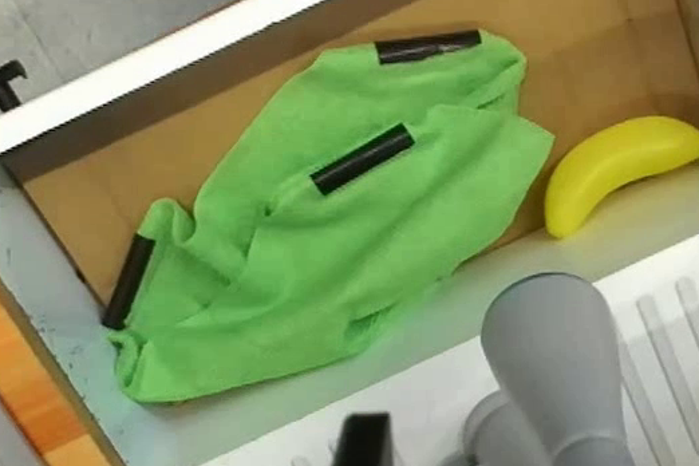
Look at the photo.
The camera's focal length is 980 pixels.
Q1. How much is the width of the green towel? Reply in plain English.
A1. The true width of the green towel is 11.1 centimetres.

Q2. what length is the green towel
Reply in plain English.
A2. From one end to the other, the green towel is roughly 24.7 centimetres.

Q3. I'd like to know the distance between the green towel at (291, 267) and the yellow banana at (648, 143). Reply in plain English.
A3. In the real scene, the green towel at (291, 267) and the yellow banana at (648, 143) are separated by 18.2 centimetres, point to point.

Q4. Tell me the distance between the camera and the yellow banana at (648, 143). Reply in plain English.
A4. Looking through the camera, the yellow banana at (648, 143) is about 47.1 centimetres away.

